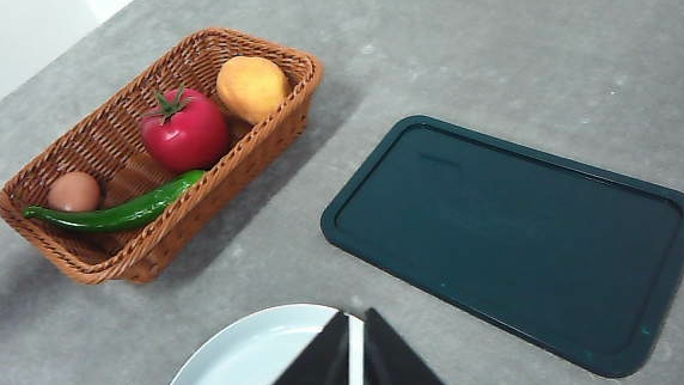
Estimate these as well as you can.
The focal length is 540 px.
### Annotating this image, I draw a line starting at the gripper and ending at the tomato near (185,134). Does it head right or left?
left

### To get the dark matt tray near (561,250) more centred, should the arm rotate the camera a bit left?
no

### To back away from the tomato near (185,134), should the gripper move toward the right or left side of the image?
right

